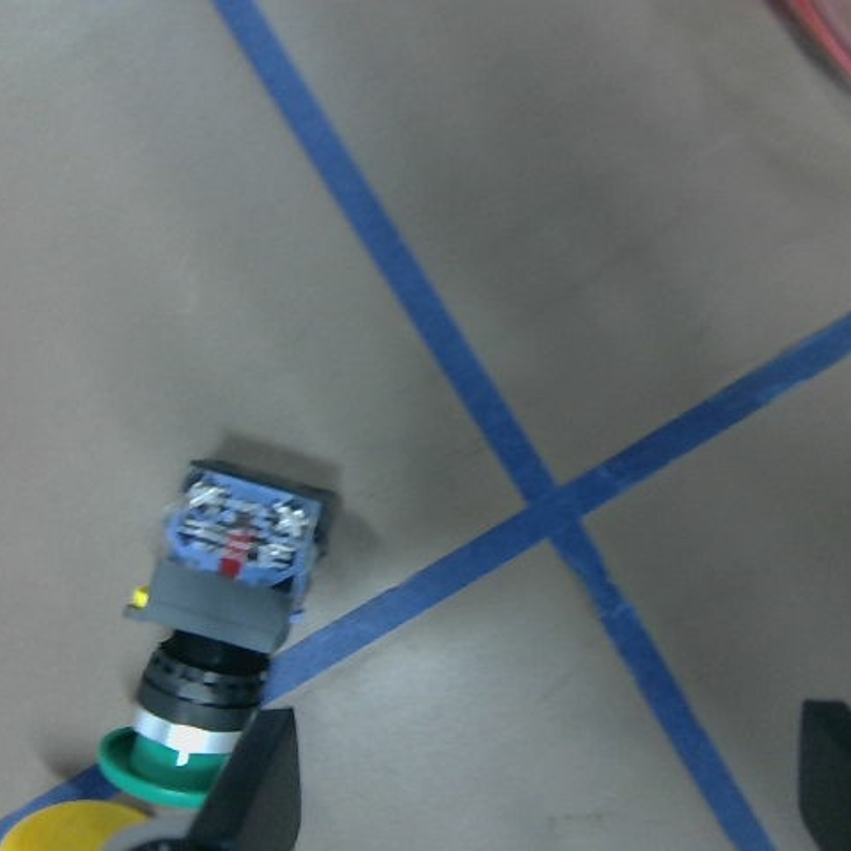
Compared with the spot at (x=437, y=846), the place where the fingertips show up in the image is higher.
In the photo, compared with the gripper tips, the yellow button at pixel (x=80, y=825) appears lower.
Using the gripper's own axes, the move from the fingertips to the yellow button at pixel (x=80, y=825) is 11.1 cm to the left, 4.6 cm down and 3.7 cm forward.
